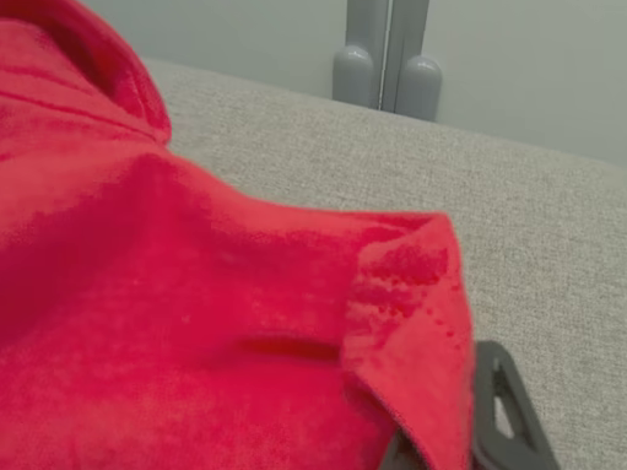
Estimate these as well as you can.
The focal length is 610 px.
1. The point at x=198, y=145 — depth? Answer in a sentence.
The point at x=198, y=145 has a depth from the camera of 26.0 cm.
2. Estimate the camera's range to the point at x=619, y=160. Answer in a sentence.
Judging by eye, the point at x=619, y=160 is 57.0 cm from the camera.
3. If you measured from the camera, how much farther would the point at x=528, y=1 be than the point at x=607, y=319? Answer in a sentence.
The additional distance from the camera to the point at x=528, y=1, beyond the point at x=607, y=319, is 30.8 cm.
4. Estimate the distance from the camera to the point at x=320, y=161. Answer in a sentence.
From the lens, the point at x=320, y=161 is about 25.7 cm away.
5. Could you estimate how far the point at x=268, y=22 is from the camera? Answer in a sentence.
Measured from the camera, the point at x=268, y=22 is 58.3 cm away.
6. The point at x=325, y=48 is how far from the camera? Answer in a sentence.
Measured from the camera, the point at x=325, y=48 is 58.6 cm away.
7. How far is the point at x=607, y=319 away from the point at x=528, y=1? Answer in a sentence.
The distance separating the point at x=607, y=319 and the point at x=528, y=1 is roughly 39.0 cm.
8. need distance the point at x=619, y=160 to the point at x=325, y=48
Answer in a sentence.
The estimated distance from the point at x=325, y=48 to the point at x=619, y=160 is 30.3 cm.
